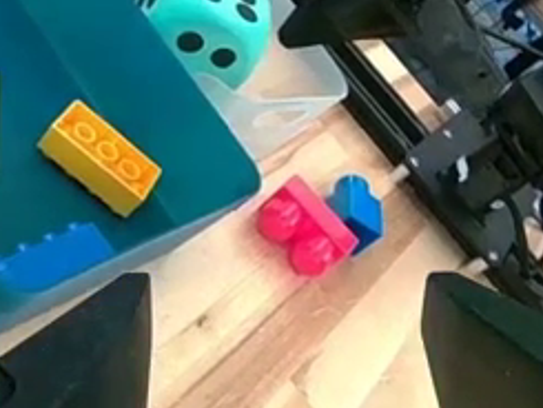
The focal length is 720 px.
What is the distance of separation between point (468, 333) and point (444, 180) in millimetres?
590

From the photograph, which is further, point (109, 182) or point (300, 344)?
point (300, 344)

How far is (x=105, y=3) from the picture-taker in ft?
1.410

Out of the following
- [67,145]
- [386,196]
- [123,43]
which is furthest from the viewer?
[386,196]

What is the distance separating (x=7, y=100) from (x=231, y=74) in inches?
5.77

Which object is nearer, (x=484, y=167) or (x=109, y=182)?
(x=109, y=182)

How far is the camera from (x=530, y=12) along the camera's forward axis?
1720 millimetres

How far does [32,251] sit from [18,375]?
303 millimetres

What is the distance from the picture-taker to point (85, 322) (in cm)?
8.5

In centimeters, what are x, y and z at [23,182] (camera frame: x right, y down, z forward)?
(-13.4, -1.1, 38.0)

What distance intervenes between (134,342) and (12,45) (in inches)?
15.39

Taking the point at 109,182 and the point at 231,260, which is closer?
the point at 109,182

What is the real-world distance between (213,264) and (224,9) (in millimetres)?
159

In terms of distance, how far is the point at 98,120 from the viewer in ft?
1.317

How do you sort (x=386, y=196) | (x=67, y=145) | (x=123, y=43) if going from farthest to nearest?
(x=386, y=196), (x=123, y=43), (x=67, y=145)

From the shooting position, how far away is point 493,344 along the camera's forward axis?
86 mm

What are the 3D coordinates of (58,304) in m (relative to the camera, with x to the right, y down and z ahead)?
(-0.105, 0.049, 0.349)

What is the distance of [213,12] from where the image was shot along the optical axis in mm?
442

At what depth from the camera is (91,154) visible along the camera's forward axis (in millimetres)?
387

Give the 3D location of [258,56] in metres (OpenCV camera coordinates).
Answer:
(-0.009, -0.097, 0.471)

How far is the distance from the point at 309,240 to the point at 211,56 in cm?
13.8

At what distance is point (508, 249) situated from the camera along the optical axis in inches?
26.36

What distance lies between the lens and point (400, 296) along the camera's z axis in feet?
1.821
